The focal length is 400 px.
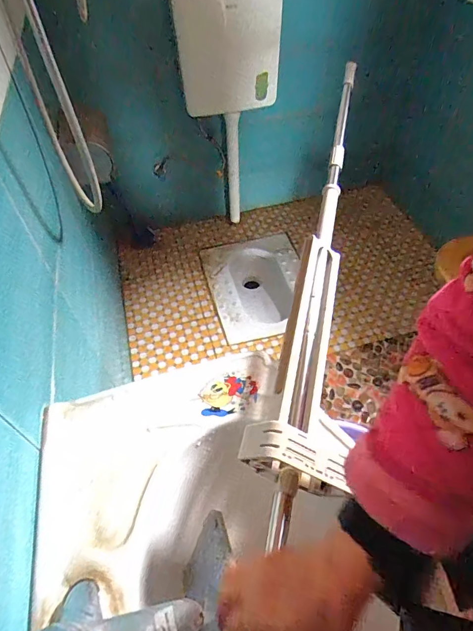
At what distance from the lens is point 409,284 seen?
1.679m

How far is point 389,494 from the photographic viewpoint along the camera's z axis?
0.943 feet

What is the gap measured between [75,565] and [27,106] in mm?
795

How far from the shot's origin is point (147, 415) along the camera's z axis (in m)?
0.535

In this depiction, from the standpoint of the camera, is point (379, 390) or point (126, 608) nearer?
point (126, 608)

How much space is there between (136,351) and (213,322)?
312mm

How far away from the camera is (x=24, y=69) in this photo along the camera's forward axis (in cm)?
72.9

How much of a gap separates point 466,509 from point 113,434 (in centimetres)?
39.8

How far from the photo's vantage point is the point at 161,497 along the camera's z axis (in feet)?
1.607

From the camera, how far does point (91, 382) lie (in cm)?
127.8

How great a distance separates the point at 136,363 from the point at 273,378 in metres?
1.003

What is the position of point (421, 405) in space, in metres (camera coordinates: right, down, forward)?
(0.133, 0.065, 0.287)

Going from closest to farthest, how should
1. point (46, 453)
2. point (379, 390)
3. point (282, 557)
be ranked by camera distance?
point (282, 557), point (46, 453), point (379, 390)

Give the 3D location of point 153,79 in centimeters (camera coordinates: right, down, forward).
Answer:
(-32.2, -91.6, 149.9)

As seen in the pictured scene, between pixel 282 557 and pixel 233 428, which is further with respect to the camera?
pixel 233 428

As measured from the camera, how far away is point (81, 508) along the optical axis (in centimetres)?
46.7

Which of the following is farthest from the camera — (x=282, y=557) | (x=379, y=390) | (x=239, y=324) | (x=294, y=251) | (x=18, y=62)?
(x=294, y=251)

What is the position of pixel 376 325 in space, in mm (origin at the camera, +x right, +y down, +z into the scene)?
(544, 38, 1536)

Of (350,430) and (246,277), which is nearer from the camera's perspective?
(350,430)

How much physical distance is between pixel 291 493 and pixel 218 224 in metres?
1.631

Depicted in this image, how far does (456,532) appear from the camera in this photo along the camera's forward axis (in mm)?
278

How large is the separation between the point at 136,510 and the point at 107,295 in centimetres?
117.7

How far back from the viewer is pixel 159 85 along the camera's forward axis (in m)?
1.506
